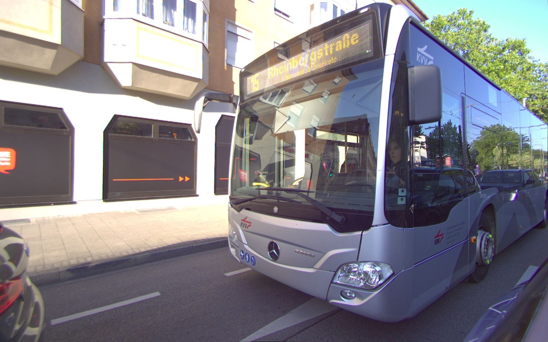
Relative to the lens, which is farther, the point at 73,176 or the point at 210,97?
the point at 73,176

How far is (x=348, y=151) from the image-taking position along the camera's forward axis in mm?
4557

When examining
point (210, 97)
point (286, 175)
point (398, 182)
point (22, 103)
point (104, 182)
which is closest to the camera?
point (398, 182)

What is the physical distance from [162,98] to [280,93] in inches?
277

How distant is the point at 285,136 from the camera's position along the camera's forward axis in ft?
15.8

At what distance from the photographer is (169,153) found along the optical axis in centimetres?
945

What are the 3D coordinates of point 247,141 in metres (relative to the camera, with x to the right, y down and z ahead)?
(-0.34, -0.37, 4.15)

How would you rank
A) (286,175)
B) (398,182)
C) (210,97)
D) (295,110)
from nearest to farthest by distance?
(398,182)
(295,110)
(210,97)
(286,175)

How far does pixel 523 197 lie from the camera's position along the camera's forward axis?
527cm

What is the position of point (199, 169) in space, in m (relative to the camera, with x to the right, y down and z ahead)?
(-2.45, 0.06, 9.79)

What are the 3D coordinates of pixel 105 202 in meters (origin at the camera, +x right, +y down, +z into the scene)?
(-4.75, 0.97, 8.15)

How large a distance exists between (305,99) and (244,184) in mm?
1378

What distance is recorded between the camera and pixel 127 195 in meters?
8.59

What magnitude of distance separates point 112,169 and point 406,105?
326 inches

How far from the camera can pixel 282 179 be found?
4.75 meters

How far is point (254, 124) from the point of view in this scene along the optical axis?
13.2 feet

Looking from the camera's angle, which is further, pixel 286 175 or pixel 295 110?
pixel 286 175

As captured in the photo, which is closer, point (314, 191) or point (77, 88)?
point (314, 191)

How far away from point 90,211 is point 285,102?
7.15 meters

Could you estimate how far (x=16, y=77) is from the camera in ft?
22.4

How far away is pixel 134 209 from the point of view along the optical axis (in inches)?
336

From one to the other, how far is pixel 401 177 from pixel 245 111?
229 centimetres

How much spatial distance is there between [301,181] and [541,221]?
7949mm
